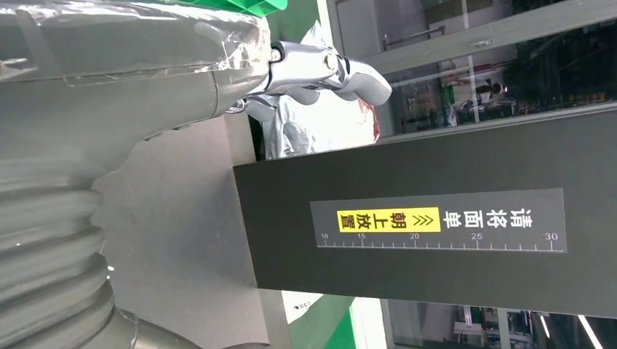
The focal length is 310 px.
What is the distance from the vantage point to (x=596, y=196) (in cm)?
20.3

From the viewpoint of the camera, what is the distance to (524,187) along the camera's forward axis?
22.0 cm

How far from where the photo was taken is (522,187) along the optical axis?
0.724 ft

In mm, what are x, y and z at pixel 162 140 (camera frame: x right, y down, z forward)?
(-127, -31, 268)

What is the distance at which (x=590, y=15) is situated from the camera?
1.65m

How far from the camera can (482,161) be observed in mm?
230

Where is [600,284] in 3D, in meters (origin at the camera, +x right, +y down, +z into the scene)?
(0.196, 0.073, 0.210)

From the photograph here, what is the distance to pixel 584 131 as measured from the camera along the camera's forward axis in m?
0.20

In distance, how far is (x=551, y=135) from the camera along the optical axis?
208mm

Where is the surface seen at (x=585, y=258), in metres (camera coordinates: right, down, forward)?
(0.187, 0.056, 0.211)

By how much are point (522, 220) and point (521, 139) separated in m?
0.06

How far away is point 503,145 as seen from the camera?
22.2 cm

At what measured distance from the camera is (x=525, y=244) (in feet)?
0.74

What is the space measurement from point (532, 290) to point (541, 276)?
0.50 inches
